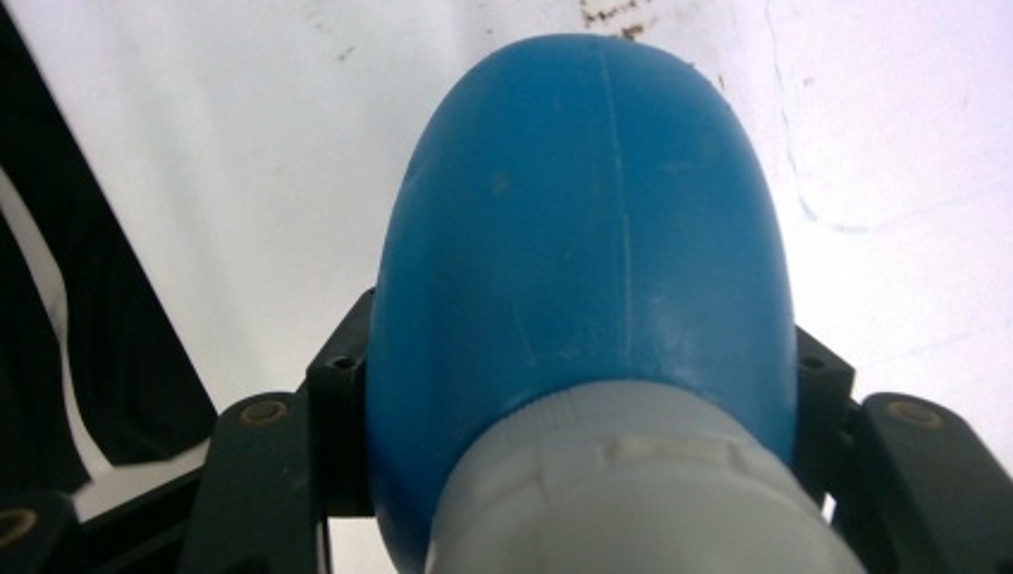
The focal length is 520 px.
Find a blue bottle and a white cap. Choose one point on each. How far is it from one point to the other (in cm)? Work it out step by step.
Blue bottle: pixel (581, 269), depth ≈ 6.6 cm
White cap: pixel (617, 481), depth ≈ 4.8 cm
Gap in the image plane ≈ 2.0 cm
Depth gap = 6.6 − 4.8 = 1.8 cm
Distance = √(gap in the image plane² + depth gap²) = √(2.0² + 1.8²) = 2.7 cm
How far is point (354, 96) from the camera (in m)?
0.222
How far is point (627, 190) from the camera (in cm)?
6.8
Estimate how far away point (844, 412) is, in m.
0.079
